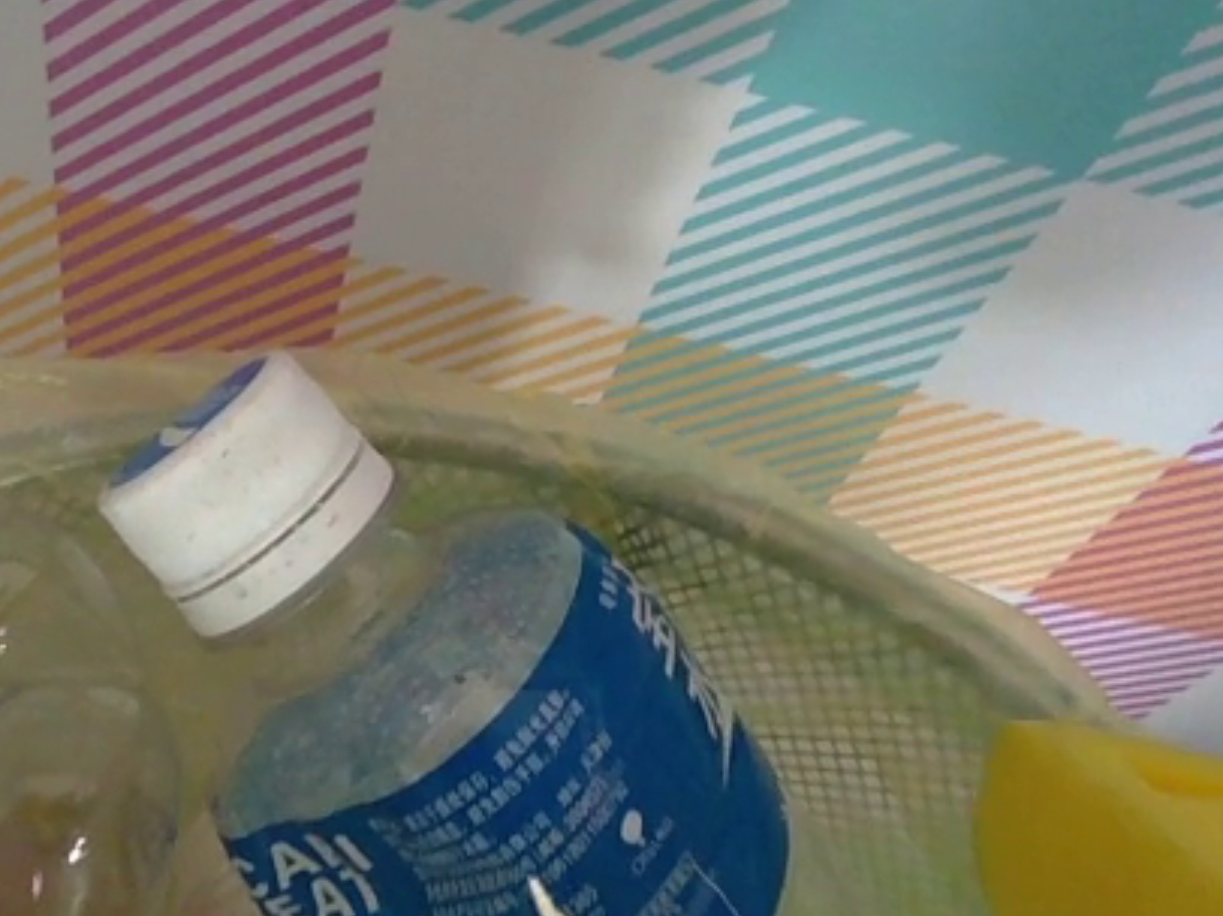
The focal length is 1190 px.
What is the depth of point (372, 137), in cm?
31.4
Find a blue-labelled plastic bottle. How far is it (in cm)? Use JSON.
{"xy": [498, 775], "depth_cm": 12.8}
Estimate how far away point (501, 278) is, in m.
0.35
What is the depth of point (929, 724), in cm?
17.3
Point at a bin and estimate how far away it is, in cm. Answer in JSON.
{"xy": [829, 534], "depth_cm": 17.1}
